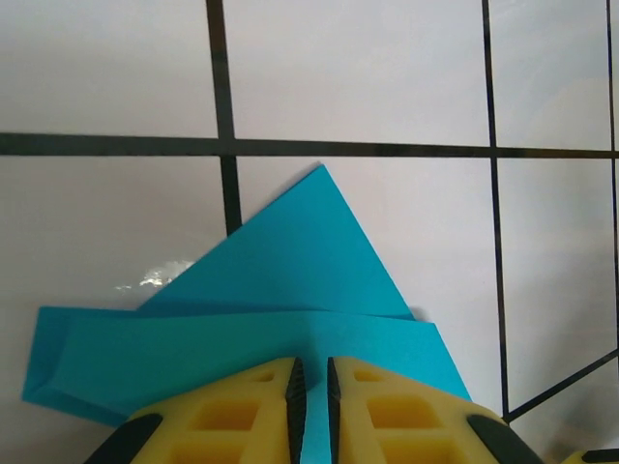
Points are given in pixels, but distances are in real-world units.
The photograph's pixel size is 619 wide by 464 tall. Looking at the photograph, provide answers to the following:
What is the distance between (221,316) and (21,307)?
36 millimetres

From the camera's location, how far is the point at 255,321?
0.088 meters

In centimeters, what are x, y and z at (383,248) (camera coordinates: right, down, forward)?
(2.2, 0.4, 11.1)

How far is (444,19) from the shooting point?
0.404 feet

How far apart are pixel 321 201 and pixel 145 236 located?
0.141 feet

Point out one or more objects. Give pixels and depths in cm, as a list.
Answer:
- white tiled desk [387, 87]: 11.1 cm
- paper plane [290, 280]: 9.3 cm

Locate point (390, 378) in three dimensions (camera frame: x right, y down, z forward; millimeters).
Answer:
(17, 29, 77)

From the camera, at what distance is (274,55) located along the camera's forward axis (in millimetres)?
92

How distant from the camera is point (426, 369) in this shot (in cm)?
11.5

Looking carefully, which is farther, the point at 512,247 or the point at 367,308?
the point at 512,247

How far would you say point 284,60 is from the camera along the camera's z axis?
0.093 metres

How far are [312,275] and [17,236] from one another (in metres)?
0.061

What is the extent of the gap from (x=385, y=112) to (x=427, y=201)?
3.0 cm

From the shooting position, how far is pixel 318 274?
0.097m

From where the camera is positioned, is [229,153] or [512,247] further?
[512,247]

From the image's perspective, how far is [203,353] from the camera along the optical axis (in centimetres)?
8.2

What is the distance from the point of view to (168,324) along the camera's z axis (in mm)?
78
